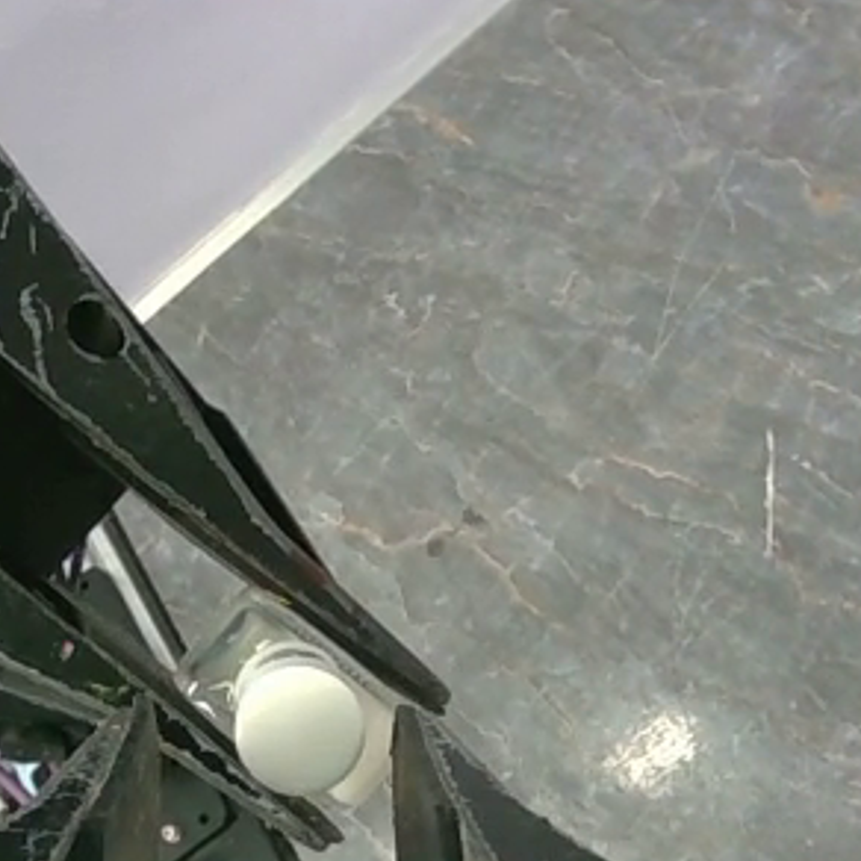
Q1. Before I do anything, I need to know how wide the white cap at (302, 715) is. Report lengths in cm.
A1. 1.6 cm.

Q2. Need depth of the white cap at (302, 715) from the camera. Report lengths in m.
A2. 0.141 m.

